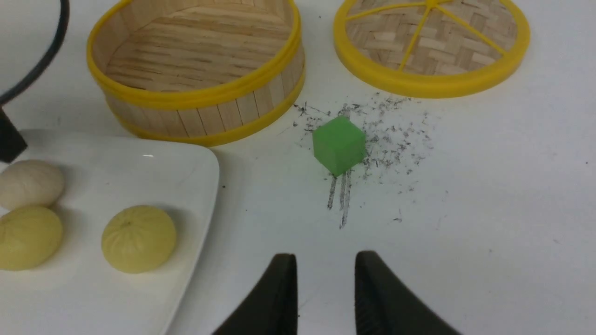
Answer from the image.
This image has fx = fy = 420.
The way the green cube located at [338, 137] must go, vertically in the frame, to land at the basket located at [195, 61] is up.
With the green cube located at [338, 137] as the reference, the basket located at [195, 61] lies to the left in the picture.
